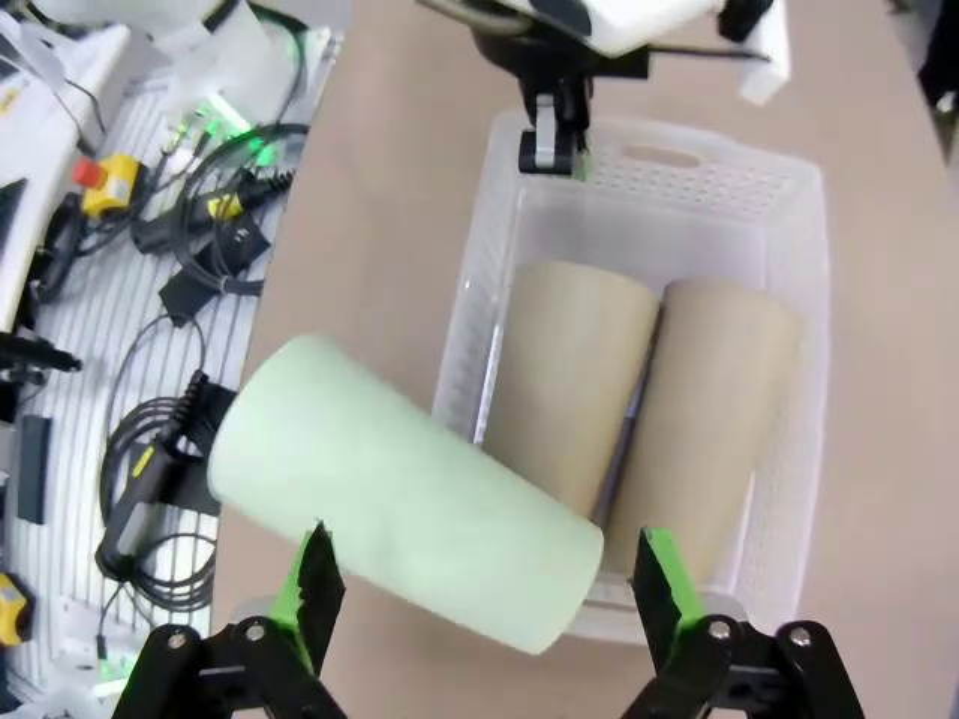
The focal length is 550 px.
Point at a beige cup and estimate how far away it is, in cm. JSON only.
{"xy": [580, 321], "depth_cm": 26.3}
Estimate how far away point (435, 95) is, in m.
0.417
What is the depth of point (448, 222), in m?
0.389
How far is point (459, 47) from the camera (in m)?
0.426
